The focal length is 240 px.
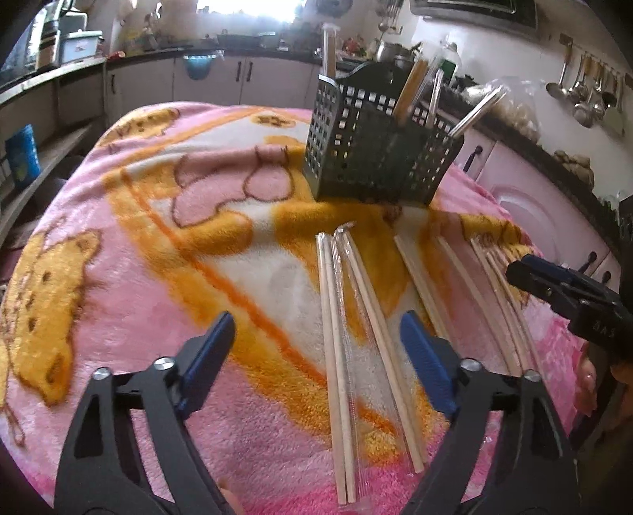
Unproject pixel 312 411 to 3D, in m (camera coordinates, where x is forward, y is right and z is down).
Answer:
(0.111, -0.002, 0.085)

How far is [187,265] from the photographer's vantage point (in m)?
0.157

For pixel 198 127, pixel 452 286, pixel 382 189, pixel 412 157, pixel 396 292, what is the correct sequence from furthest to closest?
pixel 198 127 → pixel 382 189 → pixel 412 157 → pixel 452 286 → pixel 396 292

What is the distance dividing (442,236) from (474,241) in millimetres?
61

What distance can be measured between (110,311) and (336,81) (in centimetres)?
29.7

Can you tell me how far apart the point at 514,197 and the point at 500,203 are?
0.045m

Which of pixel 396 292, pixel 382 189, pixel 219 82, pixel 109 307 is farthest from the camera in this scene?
pixel 219 82

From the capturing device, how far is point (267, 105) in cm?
127.0

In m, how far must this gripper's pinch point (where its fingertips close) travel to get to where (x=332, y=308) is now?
0.030

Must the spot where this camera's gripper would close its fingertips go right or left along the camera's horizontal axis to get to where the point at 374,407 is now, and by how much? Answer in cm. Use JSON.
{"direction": "right", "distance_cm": 3.4}

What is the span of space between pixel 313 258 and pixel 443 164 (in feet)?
0.698

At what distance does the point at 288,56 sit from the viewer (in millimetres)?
1065

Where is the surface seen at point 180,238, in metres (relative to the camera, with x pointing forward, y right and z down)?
(0.172, -0.107, -0.011)

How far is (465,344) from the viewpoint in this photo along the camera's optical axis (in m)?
0.160

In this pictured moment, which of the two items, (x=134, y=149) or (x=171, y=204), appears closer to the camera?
(x=171, y=204)

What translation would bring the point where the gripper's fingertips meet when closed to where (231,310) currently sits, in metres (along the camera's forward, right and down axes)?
(0.013, -0.053, 0.002)

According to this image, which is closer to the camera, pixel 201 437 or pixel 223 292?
pixel 201 437

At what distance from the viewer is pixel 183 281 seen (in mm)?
148

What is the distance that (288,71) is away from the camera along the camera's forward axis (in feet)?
3.744

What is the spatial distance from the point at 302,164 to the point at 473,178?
492 mm

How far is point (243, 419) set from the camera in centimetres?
9.9

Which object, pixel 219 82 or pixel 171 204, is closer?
pixel 171 204

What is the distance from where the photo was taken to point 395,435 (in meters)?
0.106

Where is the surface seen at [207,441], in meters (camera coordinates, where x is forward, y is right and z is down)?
(0.085, -0.054, 0.093)

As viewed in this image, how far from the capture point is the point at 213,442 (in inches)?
3.36

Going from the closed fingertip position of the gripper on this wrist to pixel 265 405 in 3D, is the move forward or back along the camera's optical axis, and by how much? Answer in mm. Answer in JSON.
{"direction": "back", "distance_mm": 23}

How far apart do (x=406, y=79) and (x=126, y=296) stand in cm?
36.0
